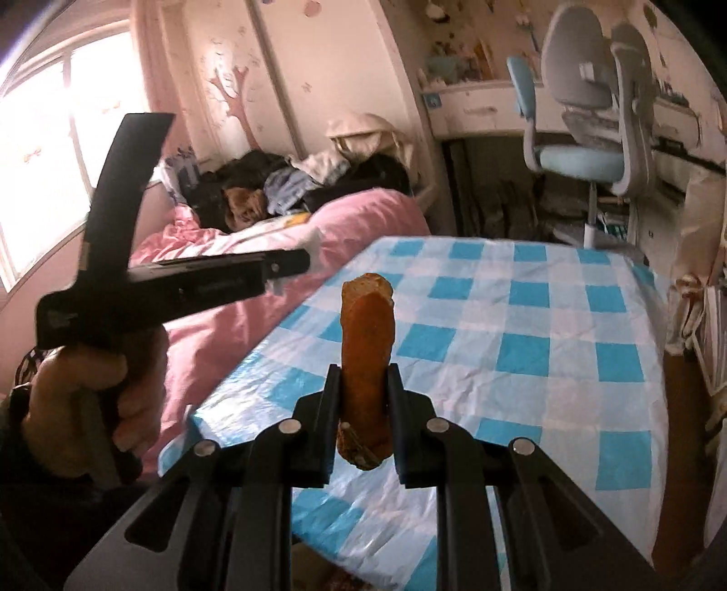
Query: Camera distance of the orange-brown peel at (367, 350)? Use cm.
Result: 11.1
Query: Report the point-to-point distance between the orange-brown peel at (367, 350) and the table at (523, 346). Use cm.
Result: 22.3
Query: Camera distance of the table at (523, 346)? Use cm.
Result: 25.8
